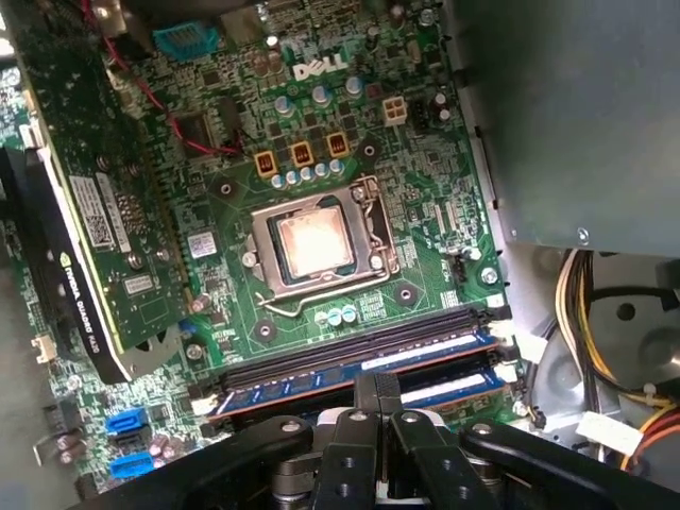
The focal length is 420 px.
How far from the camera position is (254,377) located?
0.215 metres

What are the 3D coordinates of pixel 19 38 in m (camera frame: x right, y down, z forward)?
(-0.108, -0.075, 0.141)

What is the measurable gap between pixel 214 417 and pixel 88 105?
0.463ft

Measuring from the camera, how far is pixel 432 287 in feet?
0.708

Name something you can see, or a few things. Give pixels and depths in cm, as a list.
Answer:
- processor socket (312,239): 21.0 cm
- graphics card (75,211): 14.3 cm

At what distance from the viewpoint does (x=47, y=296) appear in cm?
20.9

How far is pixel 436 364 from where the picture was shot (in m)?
0.205

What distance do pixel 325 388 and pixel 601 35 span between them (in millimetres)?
161

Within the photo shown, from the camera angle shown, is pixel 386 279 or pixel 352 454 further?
pixel 386 279

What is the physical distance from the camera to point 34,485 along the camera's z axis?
20.0cm

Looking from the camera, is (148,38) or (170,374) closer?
(148,38)

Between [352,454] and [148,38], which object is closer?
[352,454]

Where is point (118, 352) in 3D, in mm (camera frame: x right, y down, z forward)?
(-79, 33, 149)

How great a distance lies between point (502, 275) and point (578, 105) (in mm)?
102

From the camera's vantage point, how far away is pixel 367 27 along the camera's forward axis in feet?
0.675

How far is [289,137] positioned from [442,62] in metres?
0.085

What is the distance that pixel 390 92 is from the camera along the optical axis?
0.683 ft

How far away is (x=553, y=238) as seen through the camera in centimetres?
17.0
